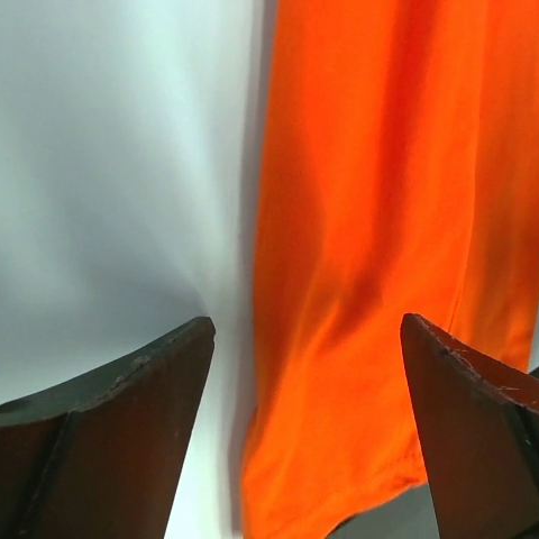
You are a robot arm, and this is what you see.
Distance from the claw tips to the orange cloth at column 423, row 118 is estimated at 8 cm.
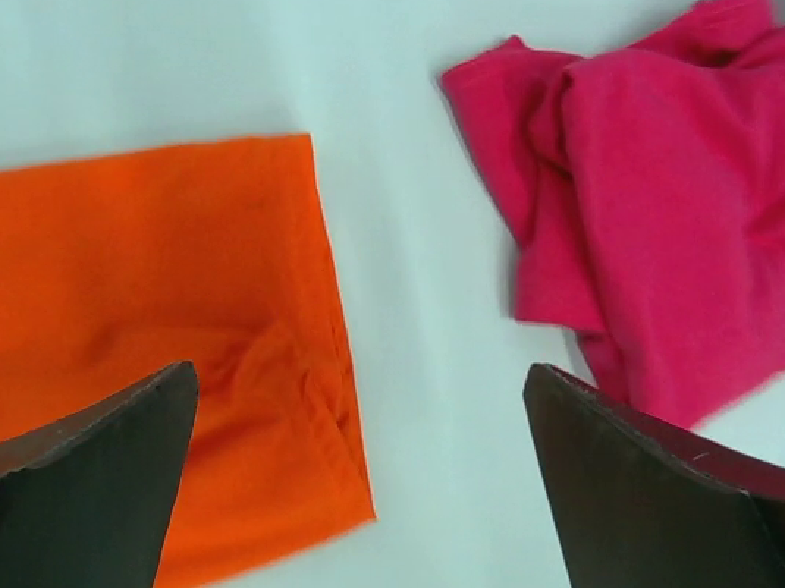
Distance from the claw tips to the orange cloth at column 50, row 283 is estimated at 16 cm.
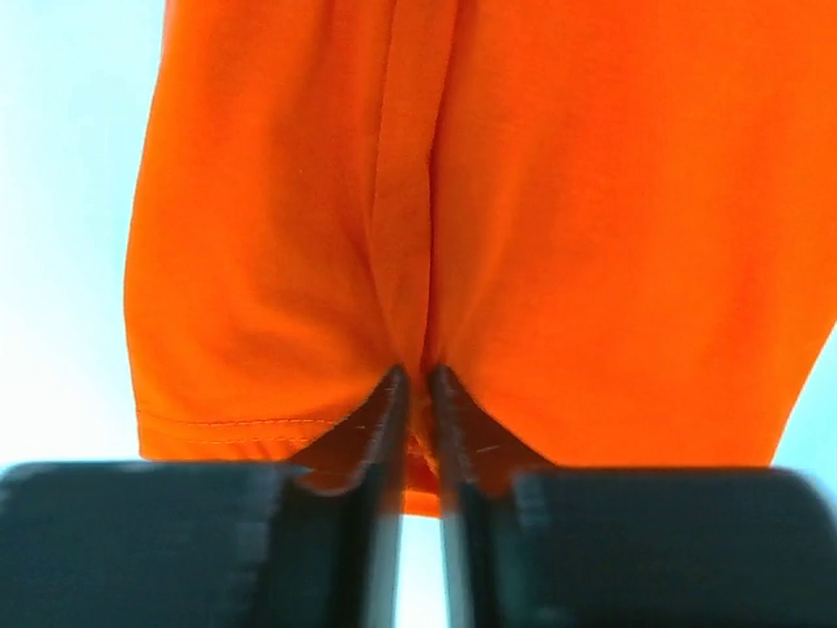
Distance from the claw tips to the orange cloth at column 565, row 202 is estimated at 6 cm.
